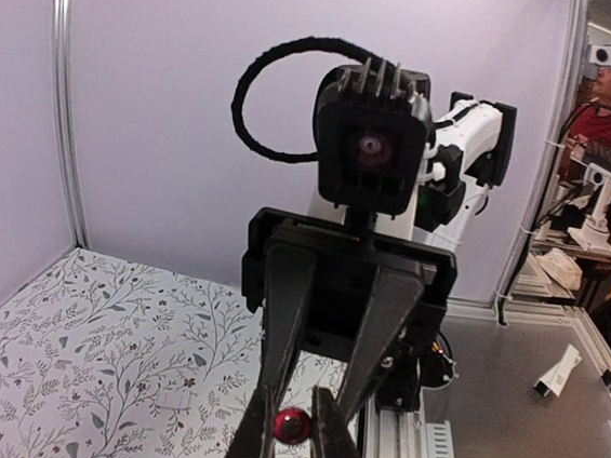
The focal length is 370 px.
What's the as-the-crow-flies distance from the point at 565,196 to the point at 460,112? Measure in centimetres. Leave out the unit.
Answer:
42.6
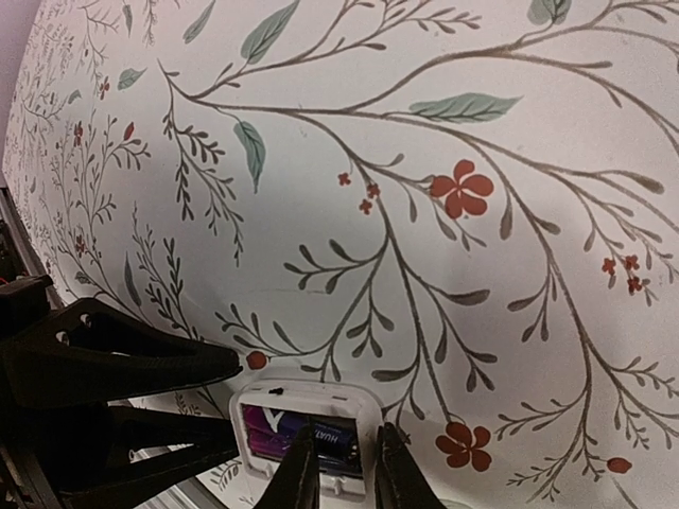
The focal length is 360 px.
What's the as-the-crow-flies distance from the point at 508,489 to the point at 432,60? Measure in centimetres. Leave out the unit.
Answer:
12.7
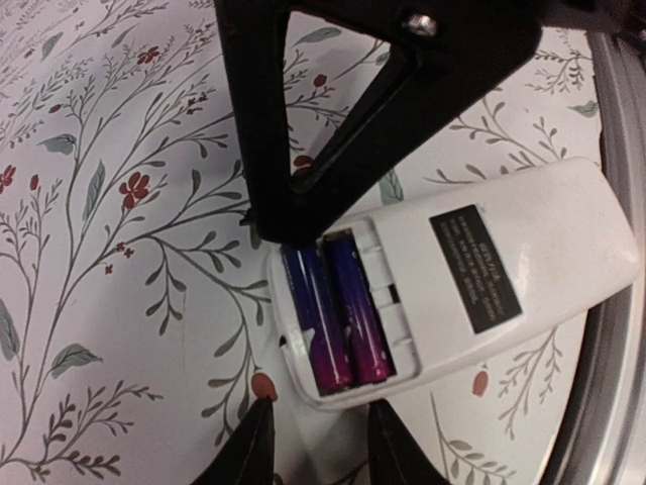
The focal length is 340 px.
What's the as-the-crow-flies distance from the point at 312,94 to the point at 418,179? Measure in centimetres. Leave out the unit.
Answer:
5.9
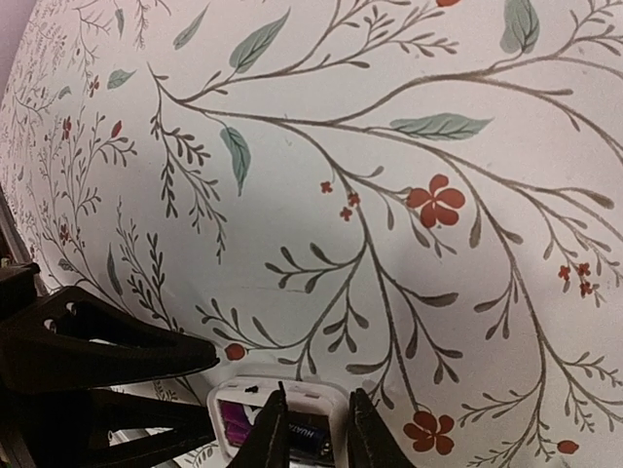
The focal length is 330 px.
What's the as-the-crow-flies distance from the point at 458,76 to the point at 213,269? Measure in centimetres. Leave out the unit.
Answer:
10.9
